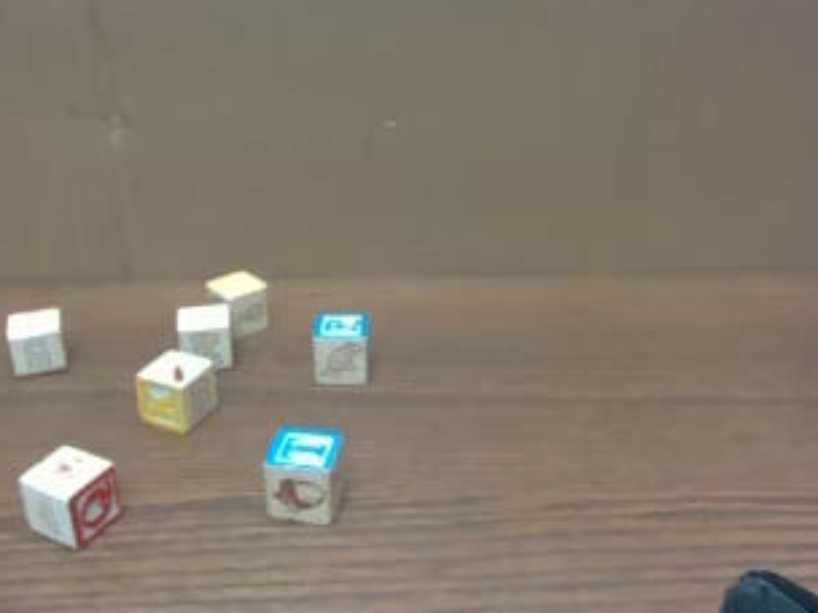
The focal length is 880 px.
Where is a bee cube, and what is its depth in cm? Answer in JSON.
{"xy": [300, 471], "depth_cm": 38.1}
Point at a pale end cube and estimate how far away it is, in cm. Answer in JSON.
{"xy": [68, 485], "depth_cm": 37.6}
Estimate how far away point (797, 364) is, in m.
0.492
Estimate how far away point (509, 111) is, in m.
0.580
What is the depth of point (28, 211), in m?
0.641
